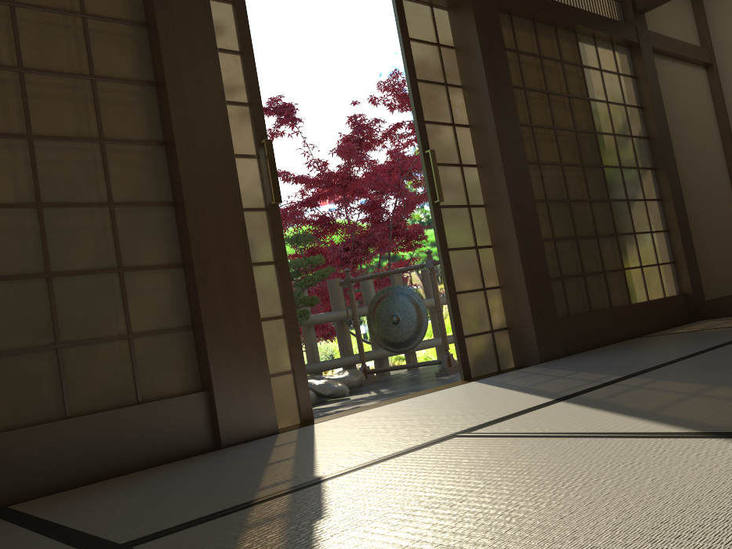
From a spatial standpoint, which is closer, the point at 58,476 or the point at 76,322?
the point at 58,476

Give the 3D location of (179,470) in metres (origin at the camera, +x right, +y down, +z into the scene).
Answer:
(-0.60, 0.63, 2.22)

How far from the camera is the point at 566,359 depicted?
3894mm

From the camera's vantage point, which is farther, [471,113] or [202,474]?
[471,113]

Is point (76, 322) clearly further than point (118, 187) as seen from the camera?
No

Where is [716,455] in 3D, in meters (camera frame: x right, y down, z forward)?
(0.64, 0.33, 1.27)

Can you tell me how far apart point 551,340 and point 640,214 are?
1707mm

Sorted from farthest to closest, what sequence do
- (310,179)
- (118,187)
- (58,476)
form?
(310,179), (118,187), (58,476)

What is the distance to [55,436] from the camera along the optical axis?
90.1 inches

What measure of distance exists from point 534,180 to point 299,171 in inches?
261

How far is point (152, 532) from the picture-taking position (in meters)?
1.44

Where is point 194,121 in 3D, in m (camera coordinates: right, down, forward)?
(-0.69, -0.62, 2.79)

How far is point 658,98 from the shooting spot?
5.51 meters

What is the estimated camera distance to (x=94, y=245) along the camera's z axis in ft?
8.31

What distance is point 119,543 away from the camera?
1.39 m

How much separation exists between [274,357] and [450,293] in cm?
121

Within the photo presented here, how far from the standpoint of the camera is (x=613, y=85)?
526cm

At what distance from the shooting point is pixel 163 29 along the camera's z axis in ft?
9.08

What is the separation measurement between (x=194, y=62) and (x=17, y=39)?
0.65m

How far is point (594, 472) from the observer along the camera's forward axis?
4.29 feet

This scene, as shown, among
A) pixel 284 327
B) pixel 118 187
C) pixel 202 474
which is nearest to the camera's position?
pixel 202 474

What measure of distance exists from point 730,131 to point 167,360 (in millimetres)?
5740

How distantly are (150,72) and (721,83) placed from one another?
219 inches
